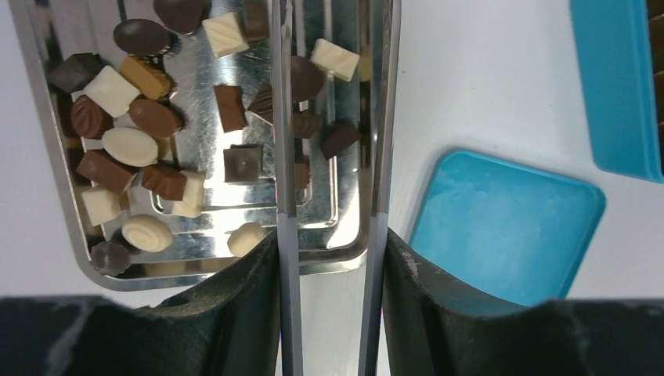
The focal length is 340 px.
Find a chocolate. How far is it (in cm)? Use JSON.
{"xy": [91, 119], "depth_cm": 24.5}
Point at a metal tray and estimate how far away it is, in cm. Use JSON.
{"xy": [63, 27], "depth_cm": 24.0}
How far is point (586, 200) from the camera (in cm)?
33.5
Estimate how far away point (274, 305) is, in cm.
10.5
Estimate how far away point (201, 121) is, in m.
0.27
